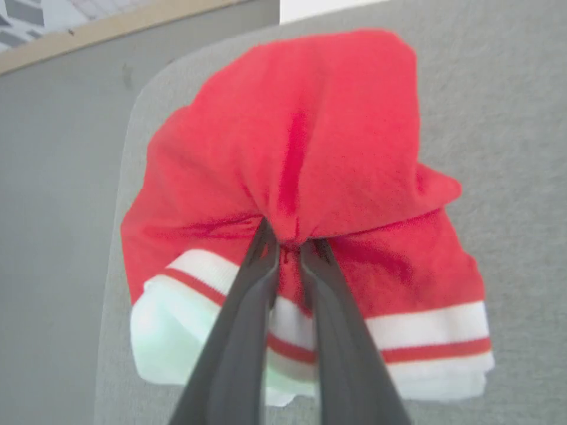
The distance from the camera to the point at (32,321) is 30.2 inches.
The garment at (309,160) lies at roughly 3.9 inches from the camera.
Measured from the camera, the farther of the point at (170,205) and the point at (450,110) is the point at (450,110).
From the viewpoint of this photo, the point at (110,169) is 30.0 inches away.
Looking through the camera, the point at (35,154) is about 34.3 inches away.
